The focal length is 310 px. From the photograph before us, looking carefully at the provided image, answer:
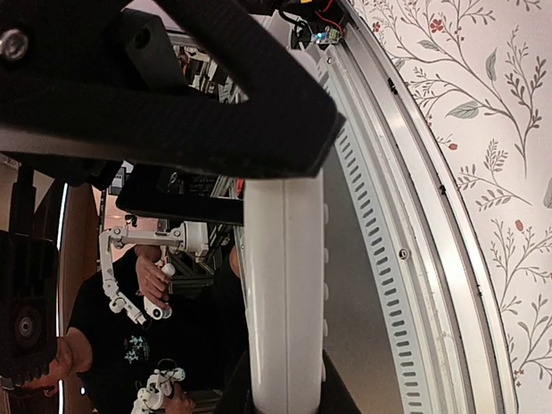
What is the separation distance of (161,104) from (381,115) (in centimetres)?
30.4

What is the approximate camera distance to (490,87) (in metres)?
0.185

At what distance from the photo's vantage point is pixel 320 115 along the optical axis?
0.053m

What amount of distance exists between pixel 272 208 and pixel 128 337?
949 millimetres

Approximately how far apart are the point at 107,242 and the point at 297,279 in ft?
3.062

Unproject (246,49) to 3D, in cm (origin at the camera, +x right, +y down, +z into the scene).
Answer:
(-0.6, -2.9, 5.1)

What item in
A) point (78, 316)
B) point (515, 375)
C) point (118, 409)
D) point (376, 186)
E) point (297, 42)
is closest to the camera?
point (515, 375)

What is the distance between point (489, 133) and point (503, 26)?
3.61 inches

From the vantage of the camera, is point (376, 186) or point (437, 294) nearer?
point (437, 294)

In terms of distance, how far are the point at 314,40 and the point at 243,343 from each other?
74.1 centimetres

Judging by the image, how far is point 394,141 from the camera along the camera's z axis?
0.292m

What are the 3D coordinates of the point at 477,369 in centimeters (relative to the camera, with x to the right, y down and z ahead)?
(16.2, 13.2, 18.4)

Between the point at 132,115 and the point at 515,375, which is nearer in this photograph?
the point at 132,115

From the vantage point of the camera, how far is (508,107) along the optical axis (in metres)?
0.173

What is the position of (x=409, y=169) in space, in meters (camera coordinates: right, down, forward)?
(0.127, -0.036, 0.269)

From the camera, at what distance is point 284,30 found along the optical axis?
1.710 feet

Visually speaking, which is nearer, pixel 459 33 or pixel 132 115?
pixel 132 115

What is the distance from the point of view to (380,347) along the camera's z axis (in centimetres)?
29.1

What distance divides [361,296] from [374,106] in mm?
214

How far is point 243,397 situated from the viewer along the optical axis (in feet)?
0.216

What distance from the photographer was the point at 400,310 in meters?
0.271

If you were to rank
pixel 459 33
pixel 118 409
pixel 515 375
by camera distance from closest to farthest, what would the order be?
pixel 515 375 → pixel 459 33 → pixel 118 409

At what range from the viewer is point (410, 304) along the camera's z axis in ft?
0.853
